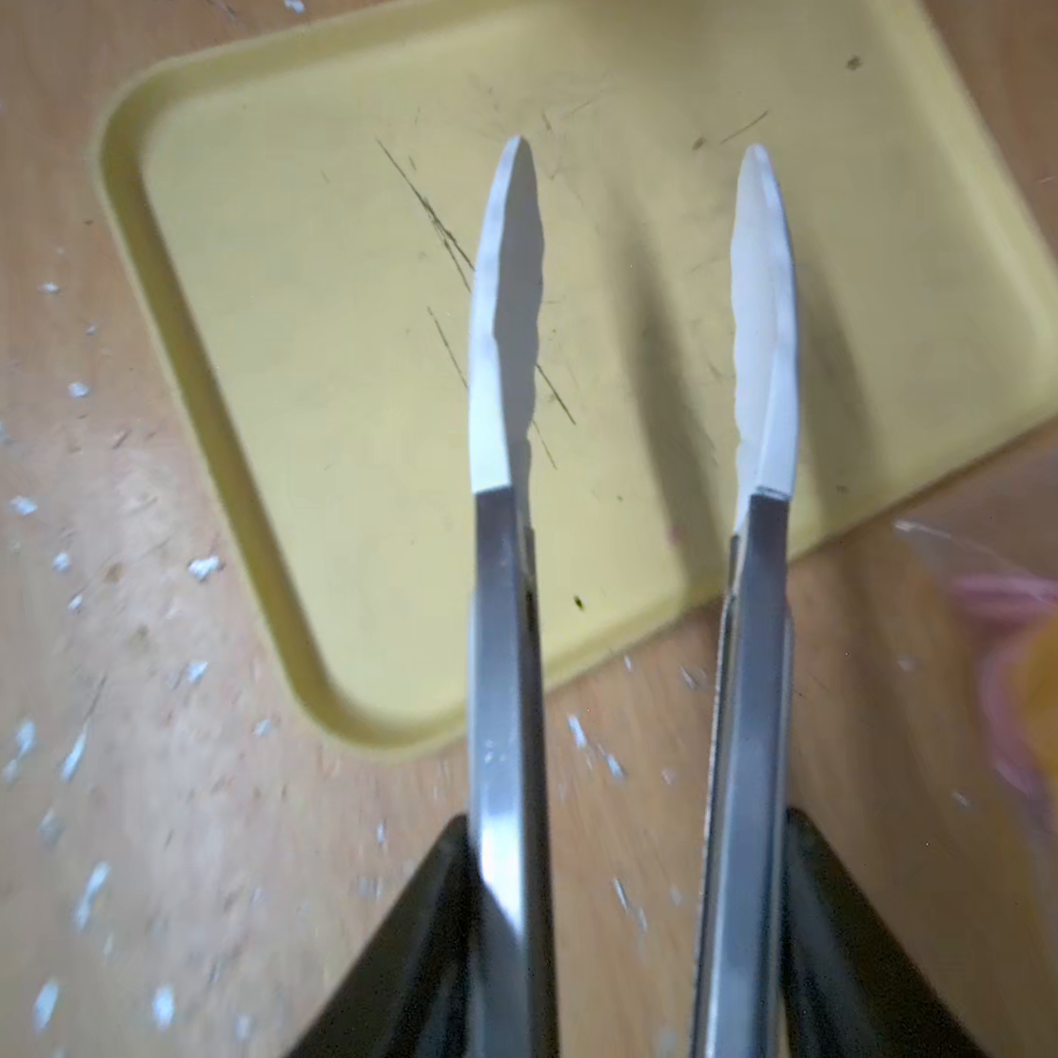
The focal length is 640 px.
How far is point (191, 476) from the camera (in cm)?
19.8
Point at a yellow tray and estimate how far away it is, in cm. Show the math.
Pixel: (299, 156)
Endpoints: (200, 442), (986, 135)
Size in the image = sqrt((986 - 200)**2 + (442 - 135)**2) = 844 px
Physical size ~ 31.4 cm
Distance from the camera = focal length * physical size / size in the image = 640 * 31.4 / 844 = 23.8 cm
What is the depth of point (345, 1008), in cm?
6.3
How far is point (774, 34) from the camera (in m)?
0.26
